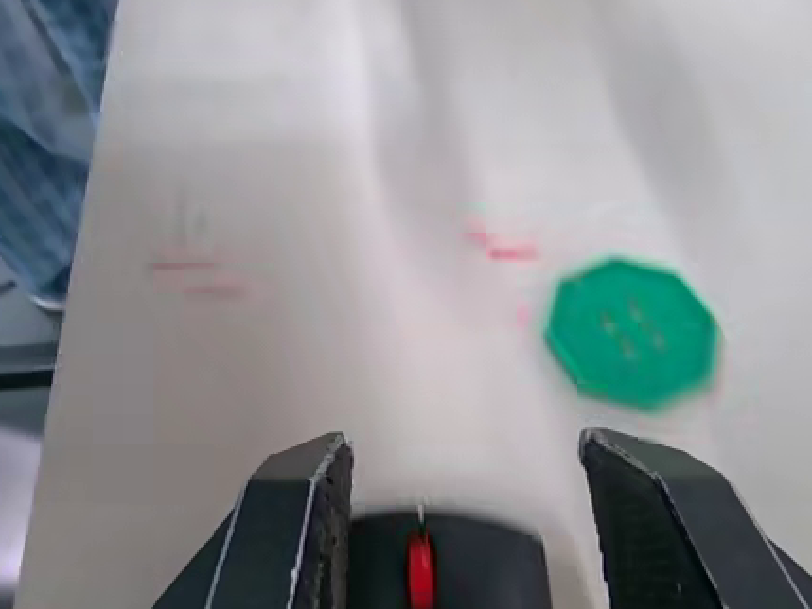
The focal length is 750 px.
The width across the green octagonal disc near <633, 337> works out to 4.7 centimeters.
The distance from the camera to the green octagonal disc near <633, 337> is 21.1 centimeters.
